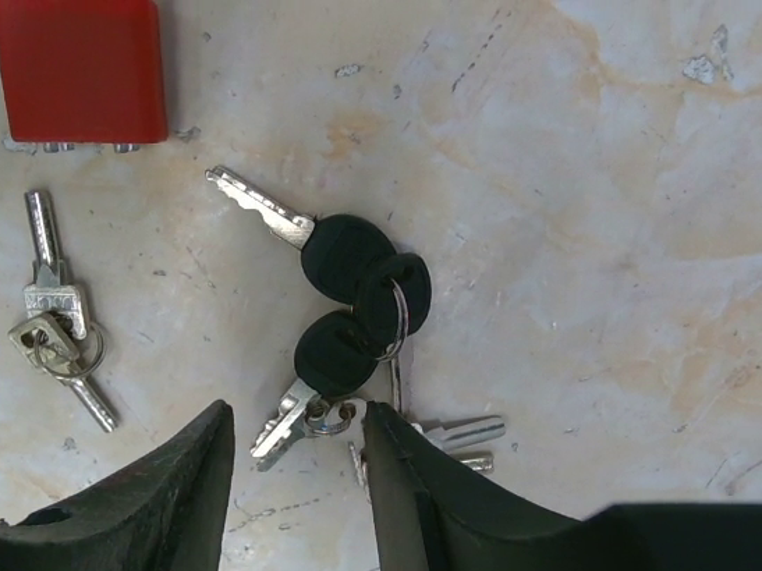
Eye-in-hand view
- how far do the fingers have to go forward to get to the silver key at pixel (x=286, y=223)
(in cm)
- 3.6 cm
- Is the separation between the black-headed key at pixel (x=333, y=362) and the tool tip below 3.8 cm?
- yes
